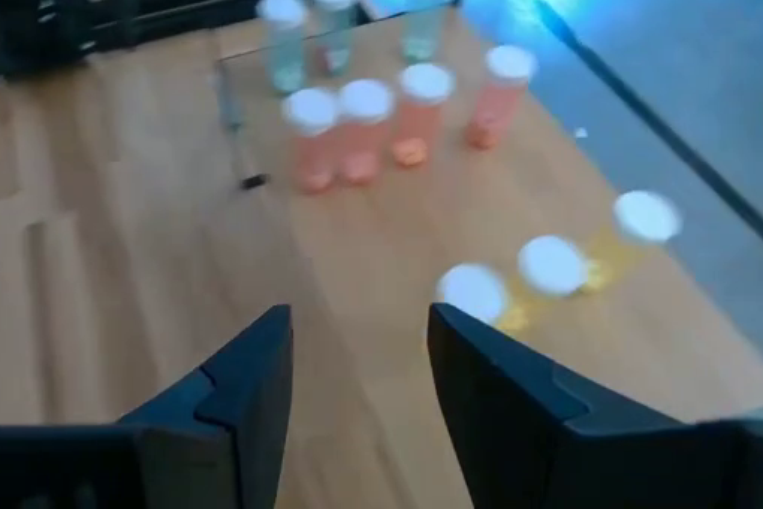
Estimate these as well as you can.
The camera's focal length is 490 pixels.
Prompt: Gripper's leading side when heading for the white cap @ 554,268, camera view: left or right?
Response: Right.

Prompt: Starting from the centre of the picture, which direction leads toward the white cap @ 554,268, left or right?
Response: Right.

